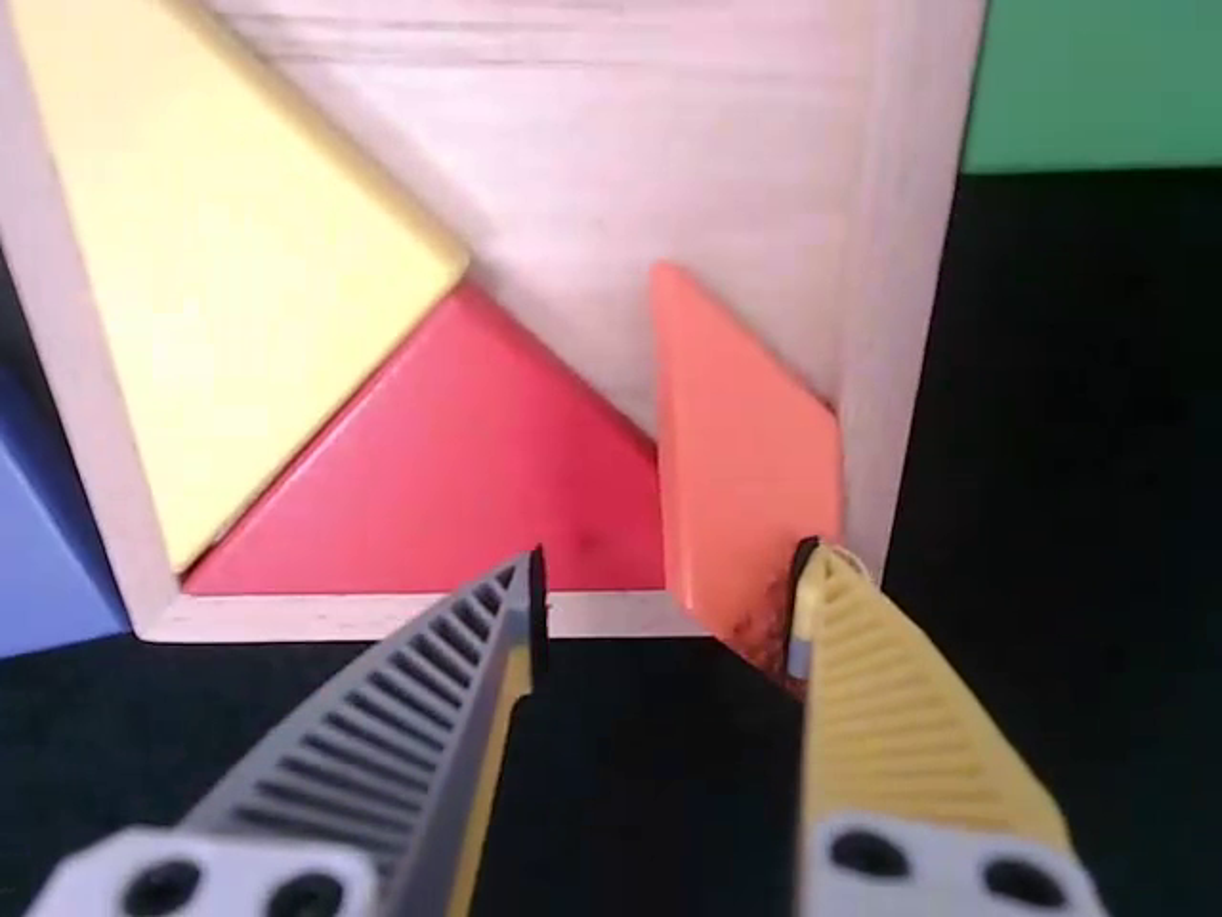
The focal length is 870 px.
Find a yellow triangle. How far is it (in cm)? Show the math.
Location: (260, 266)
Opposite edges: (92, 286), (403, 194)
Span in pixels = sqrt((403 - 92)^2 + (286 - 194)^2) = 324 px
True span: about 4.6 cm
Distance = focal length * true span / span in pixels = 870 * 4.6 / 324 = 12.4 cm
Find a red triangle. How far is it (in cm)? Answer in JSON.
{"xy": [472, 453], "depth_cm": 13.1}
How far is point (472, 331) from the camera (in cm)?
12.0
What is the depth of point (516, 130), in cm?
11.0
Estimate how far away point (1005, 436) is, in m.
0.129
